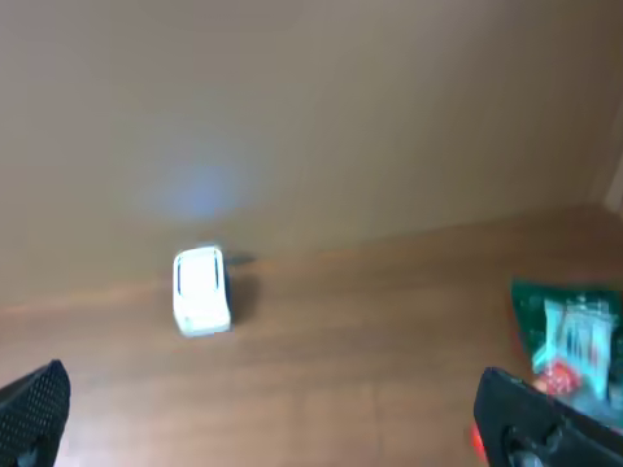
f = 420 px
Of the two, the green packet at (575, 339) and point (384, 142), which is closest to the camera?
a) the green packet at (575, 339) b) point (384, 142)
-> a)
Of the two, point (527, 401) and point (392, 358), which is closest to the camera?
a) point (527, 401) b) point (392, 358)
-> a)
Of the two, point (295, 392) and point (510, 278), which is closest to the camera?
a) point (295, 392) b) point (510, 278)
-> a)
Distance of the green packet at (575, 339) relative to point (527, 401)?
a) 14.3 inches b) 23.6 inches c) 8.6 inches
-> b)
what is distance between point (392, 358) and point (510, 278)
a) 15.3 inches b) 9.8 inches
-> b)
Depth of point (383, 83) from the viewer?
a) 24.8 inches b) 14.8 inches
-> a)
